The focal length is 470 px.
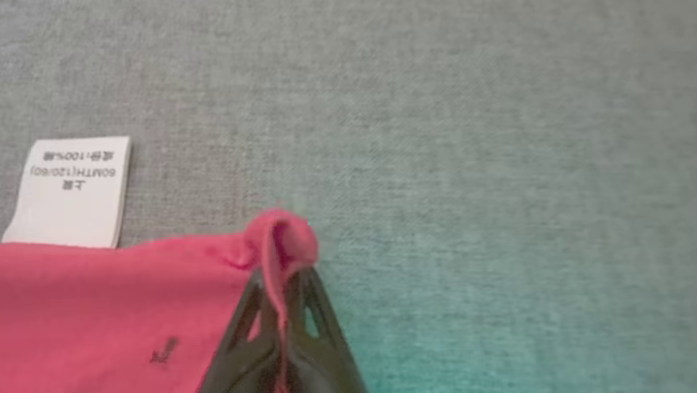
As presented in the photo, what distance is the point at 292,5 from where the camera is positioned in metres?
0.144

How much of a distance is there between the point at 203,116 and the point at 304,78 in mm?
29

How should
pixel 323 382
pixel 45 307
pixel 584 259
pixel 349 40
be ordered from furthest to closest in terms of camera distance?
pixel 349 40 → pixel 584 259 → pixel 45 307 → pixel 323 382

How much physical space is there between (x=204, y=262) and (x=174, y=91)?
0.052 meters

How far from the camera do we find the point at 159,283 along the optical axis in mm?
99

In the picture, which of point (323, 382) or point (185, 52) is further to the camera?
point (185, 52)

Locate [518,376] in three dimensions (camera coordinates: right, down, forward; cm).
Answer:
(3.6, 3.8, 10.4)

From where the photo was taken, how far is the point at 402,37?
142 millimetres

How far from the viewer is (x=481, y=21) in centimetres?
14.7

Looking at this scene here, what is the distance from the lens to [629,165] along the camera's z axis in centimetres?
13.0

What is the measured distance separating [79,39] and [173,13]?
2.9cm

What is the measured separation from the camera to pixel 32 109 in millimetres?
120

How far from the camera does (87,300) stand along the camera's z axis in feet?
0.320

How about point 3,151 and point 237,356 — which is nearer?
point 237,356

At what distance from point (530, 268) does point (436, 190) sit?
0.028 metres

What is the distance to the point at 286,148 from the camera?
122 millimetres

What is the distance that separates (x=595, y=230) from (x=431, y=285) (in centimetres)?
4.2

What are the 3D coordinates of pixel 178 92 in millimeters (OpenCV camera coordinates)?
(-46, -28, 126)

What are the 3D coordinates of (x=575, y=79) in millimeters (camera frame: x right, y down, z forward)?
(60, -31, 141)

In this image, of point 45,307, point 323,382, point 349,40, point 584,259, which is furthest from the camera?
point 349,40

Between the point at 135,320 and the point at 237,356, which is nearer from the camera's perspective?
the point at 237,356

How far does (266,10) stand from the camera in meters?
0.143

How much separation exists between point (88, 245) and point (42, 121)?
4.1 cm
